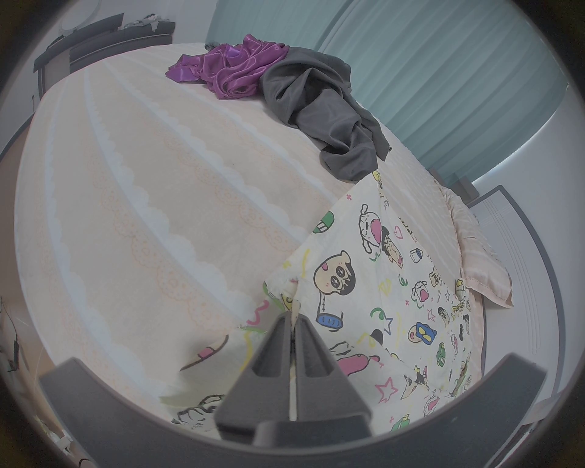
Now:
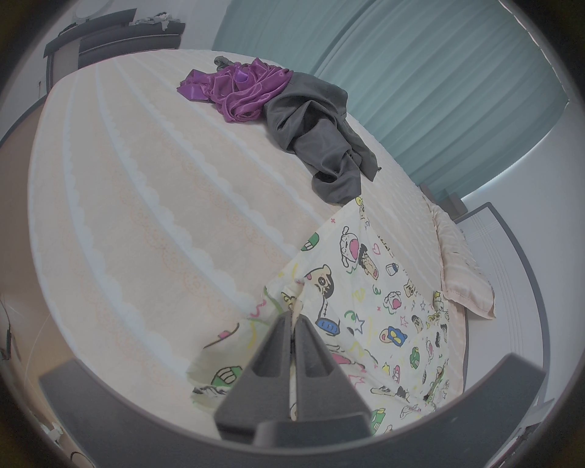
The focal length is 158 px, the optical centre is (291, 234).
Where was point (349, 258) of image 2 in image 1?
[372, 242]
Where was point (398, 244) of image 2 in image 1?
[418, 228]
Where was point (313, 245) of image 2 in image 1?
[328, 226]
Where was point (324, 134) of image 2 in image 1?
[329, 103]
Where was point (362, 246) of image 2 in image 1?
[383, 228]
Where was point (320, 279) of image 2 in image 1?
[338, 269]
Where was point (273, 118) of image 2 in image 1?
[271, 88]
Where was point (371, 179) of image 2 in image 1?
[383, 158]
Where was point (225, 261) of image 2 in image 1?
[211, 250]
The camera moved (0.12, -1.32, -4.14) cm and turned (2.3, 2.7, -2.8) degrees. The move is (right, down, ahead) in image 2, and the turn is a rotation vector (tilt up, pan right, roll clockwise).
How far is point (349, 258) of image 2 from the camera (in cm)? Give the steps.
Match in image 1: (372, 242)
Lens distortion: too large to triangulate
Estimated depth ≈ 20.7 cm
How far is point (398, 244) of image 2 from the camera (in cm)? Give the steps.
Match in image 1: (418, 228)
Lens distortion: too large to triangulate
Estimated depth ≈ 33.5 cm
